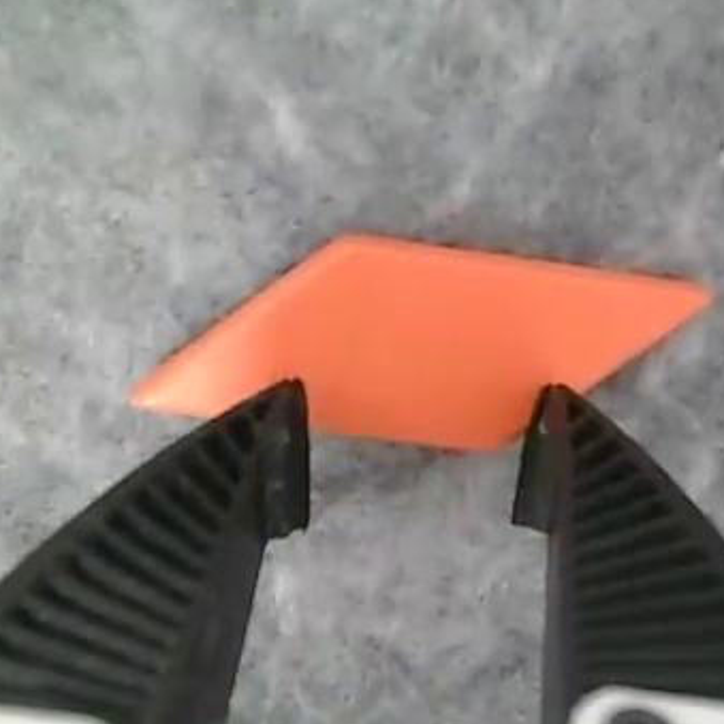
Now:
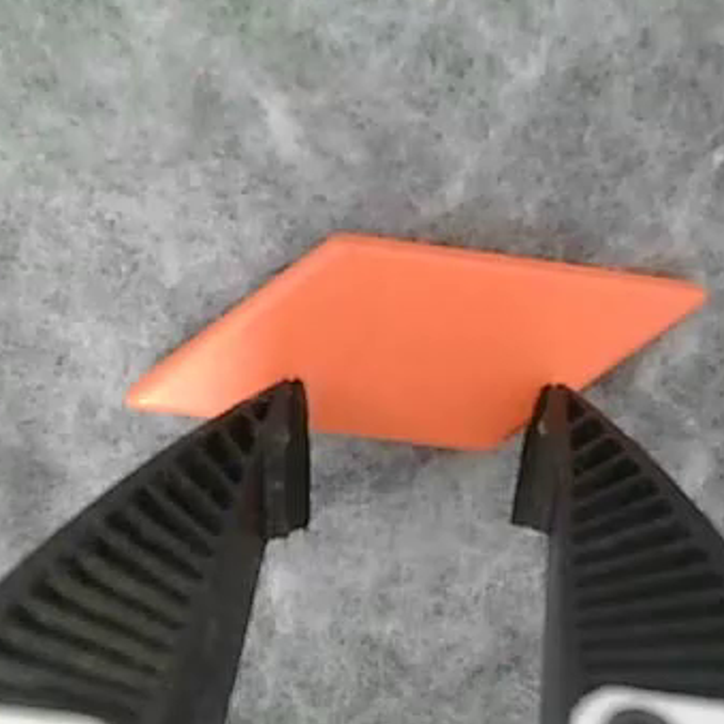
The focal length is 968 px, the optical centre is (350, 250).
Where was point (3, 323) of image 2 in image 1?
[8, 324]
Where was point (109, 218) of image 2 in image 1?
[115, 218]
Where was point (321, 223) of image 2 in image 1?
[327, 223]
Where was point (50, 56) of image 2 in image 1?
[56, 56]
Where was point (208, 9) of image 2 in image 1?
[215, 10]
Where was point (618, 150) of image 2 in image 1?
[624, 152]
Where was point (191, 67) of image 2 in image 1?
[198, 68]
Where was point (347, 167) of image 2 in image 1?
[353, 168]
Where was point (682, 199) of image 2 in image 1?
[688, 201]
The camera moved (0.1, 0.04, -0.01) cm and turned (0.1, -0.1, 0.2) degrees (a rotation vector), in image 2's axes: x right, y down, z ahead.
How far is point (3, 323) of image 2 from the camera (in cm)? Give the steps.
Match in image 1: (8, 324)
Lens distortion: small
With the camera's turn undone = (8, 324) rotated by (-0.1, 0.1, -0.2) degrees = (10, 327)
Disparity in x = 10 - 3 = 7 px, too small to triangulate
Estimated depth ≈ 13.1 cm
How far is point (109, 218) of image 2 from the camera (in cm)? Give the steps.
Match in image 1: (115, 218)
Lens distortion: small
With the camera's turn undone = (115, 218) rotated by (-0.1, 0.1, -0.2) degrees = (117, 221)
Disparity in x = 117 - 109 = 8 px, too small to triangulate
Estimated depth ≈ 12.9 cm
